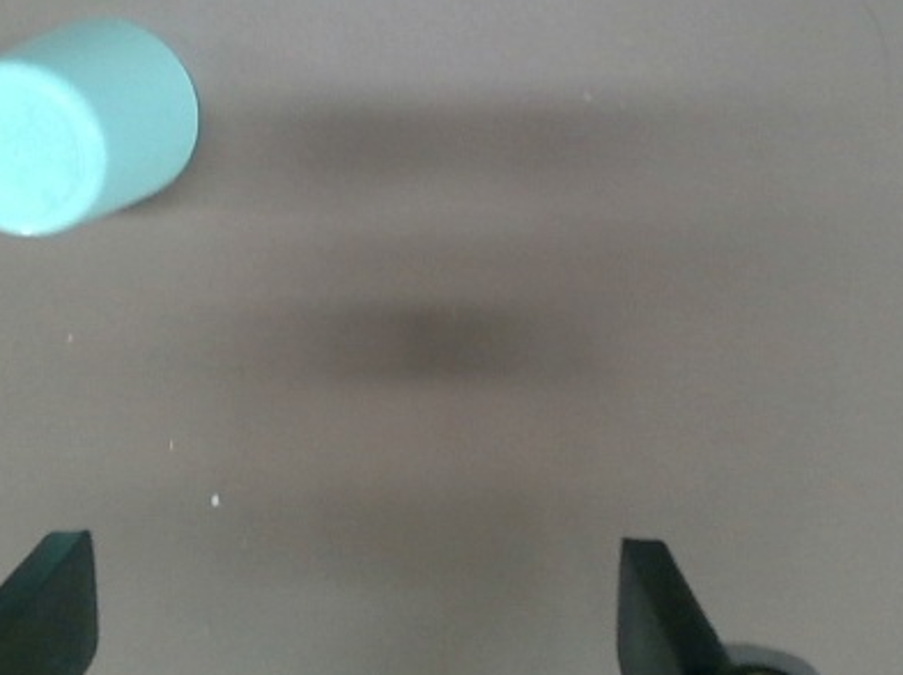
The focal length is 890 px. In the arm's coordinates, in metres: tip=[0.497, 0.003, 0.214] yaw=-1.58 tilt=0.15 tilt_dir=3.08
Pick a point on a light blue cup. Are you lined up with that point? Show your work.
Light blue cup: at (67, 127)
Spot straight below the gripper: (396, 241)
Offset right in the image: about -0.100 m
Offset up in the image: about 0.062 m
Image right, in the arm's axes = (cos(yaw), sin(yaw)) = (cos(-1.58), sin(-1.58)) = (-0.009, -1.000)
Image up, in the arm's axes = (-sin(yaw), cos(yaw)) = (1.000, -0.009)
Move = offset right * image right + offset up * image up = -0.100 * (-0.009, -1.000) + 0.062 * (1.000, -0.009) = (0.063, 0.099) m
Target = tip + move = (0.497, 0.003) + (0.063, 0.099) = (0.560, 0.102) m
Distance to move = sqrt(0.063^2 + 0.099^2) = 0.117 m
Lined up (within 0.02 m)? 0.117 >= 0.02, so no
